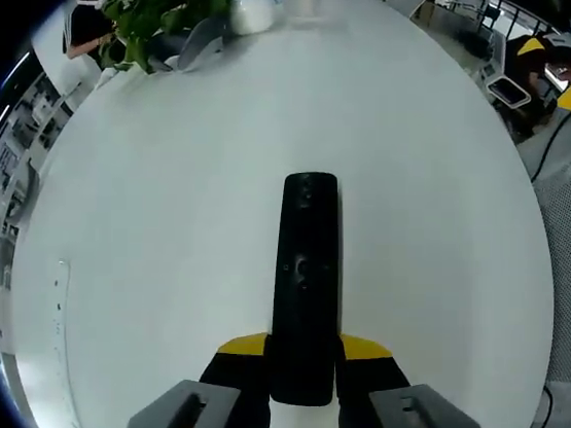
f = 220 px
Q1. is the long black remote control over 2 centimetres wide
[A] Yes [B] No
A1. A

Q2. Guess how far the long black remote control is from the lens.
[A] 5.8 centimetres [B] 21.8 centimetres [C] 11.3 centimetres [D] 3.0 centimetres
A2. C

